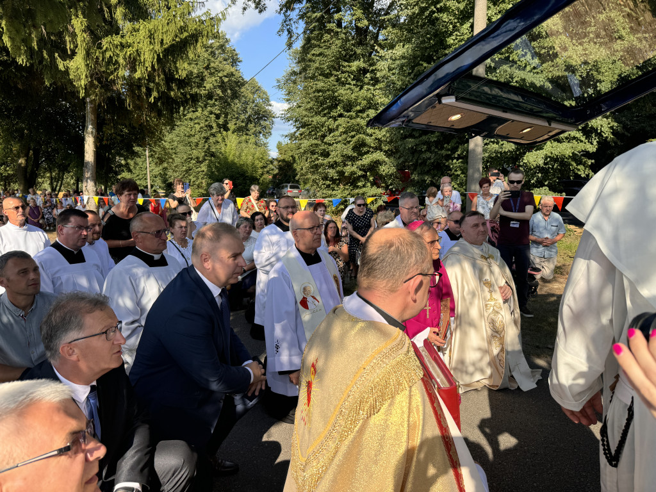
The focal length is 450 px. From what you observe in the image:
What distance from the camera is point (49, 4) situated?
360 cm

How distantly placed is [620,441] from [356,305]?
4.25ft

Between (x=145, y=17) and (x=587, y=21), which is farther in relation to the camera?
(x=145, y=17)

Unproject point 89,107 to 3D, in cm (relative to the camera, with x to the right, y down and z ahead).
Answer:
(-1022, -591, 1914)

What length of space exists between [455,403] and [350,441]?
683 millimetres

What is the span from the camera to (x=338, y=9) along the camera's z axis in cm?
2211

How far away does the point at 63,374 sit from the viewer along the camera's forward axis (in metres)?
2.31

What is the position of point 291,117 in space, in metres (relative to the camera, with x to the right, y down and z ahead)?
(-1.96, -6.95, 24.17)

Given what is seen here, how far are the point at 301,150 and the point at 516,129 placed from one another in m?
19.7

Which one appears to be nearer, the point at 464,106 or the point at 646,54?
the point at 646,54

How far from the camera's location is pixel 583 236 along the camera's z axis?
2123 millimetres

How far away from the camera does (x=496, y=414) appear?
4.39 m

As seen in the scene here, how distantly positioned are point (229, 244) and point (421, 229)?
2064 mm

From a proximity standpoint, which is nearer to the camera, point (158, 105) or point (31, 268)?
point (31, 268)

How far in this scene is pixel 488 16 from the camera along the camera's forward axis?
32.6 ft

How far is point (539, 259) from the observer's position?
27.0 ft

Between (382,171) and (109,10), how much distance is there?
497 inches

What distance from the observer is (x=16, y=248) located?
5863mm

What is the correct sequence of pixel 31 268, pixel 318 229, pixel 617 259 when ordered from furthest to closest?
pixel 318 229, pixel 31 268, pixel 617 259

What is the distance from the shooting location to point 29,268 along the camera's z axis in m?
3.54

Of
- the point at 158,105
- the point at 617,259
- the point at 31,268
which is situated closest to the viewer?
the point at 617,259

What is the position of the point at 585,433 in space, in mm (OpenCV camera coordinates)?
(2297, 1673, 3990)

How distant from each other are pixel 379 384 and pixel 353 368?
12cm
